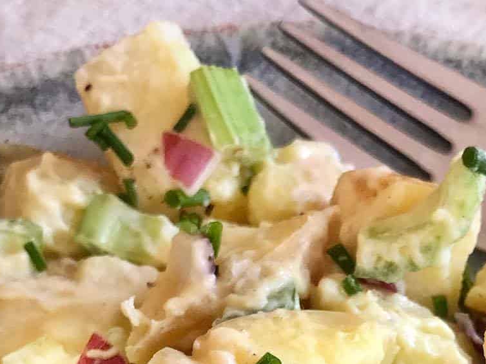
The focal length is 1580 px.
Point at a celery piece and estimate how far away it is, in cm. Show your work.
Pixel: (124, 231)
Endpoints: (81, 218), (169, 245)
Apparent size = √((169 - 81)² + (245 - 218)²) = 92 px
Actual size ≈ 1.4 cm
Depth = focal length · actual size / apparent size = 1580 · 1.4 / 92 = 24.0 cm
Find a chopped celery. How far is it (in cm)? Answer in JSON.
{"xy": [426, 223], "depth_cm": 23.0}
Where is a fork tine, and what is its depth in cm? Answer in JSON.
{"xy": [399, 53], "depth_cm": 28.1}
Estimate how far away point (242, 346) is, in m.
0.22
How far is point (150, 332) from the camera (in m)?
0.23
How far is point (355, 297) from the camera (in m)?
0.23
